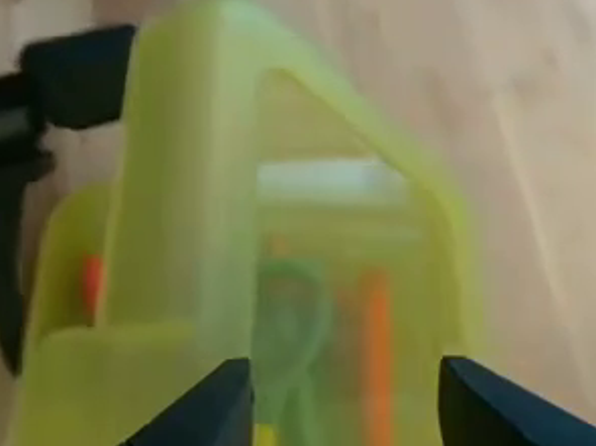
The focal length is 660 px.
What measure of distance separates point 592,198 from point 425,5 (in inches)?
5.34

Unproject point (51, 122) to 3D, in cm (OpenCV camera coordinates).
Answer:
(-7.4, -3.0, 19.8)

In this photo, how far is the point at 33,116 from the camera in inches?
7.68

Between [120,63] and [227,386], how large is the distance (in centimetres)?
13.7

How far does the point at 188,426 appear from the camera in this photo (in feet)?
0.252

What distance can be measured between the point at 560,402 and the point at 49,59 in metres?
0.230

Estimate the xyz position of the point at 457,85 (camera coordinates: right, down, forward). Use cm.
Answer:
(8.0, -6.9, 34.1)

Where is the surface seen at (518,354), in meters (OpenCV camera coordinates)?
(0.092, 0.055, 0.275)

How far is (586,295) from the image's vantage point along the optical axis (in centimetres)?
29.4

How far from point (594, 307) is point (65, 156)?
241 mm

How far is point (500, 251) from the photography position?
0.298m

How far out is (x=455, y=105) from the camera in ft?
1.097

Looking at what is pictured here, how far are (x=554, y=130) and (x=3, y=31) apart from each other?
27.2 cm

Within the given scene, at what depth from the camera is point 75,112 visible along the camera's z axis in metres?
0.198

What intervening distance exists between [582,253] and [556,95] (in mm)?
91

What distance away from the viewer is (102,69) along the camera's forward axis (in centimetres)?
19.7

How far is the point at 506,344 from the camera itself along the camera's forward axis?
0.908ft

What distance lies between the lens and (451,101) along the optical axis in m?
0.335
